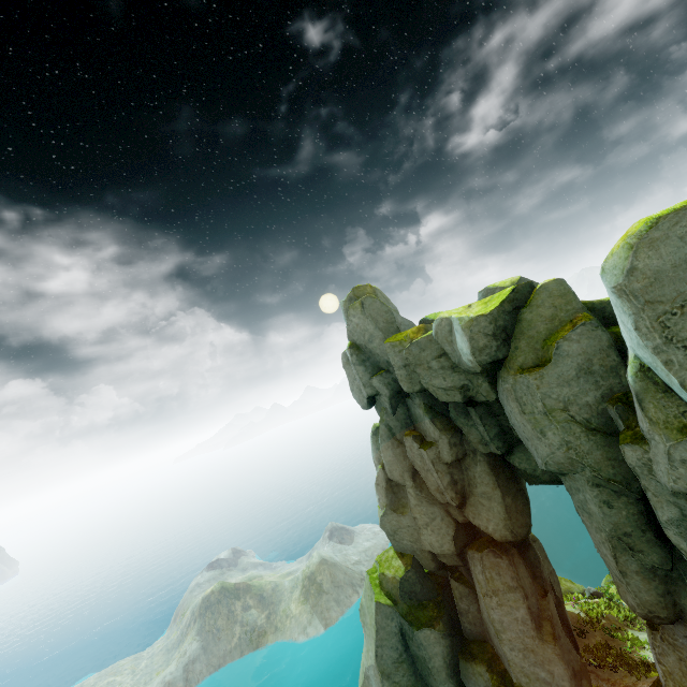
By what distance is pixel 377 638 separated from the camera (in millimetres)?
15930

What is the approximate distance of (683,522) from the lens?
6.90 meters

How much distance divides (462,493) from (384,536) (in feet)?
166

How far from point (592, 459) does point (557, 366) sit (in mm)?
2369

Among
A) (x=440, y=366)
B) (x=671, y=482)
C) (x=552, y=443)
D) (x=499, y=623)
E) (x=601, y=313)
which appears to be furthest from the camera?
(x=499, y=623)

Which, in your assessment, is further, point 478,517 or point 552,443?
point 478,517

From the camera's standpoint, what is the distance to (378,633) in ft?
52.4

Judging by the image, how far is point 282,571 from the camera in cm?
5931

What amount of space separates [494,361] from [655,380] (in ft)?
12.5

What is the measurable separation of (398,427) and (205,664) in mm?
46924

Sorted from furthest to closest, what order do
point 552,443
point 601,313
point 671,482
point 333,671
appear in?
point 333,671 → point 601,313 → point 552,443 → point 671,482

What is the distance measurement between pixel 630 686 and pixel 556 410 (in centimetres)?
1406

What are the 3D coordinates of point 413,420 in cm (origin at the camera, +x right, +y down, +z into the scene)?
(332, 363, 1623)

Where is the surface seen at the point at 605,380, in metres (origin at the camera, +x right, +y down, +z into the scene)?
(6.70, 0.95, 8.77)

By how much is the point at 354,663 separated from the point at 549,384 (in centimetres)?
4481

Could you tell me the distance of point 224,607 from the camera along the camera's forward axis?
150 ft

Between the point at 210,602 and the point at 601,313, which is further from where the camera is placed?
the point at 210,602

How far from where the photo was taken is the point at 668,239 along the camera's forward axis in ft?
19.6

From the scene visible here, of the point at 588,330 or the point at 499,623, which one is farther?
the point at 499,623

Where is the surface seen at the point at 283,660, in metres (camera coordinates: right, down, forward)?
(-6.94, 36.94, 40.00)

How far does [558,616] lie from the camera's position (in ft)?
51.0

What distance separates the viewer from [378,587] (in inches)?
675

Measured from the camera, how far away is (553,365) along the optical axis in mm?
9117
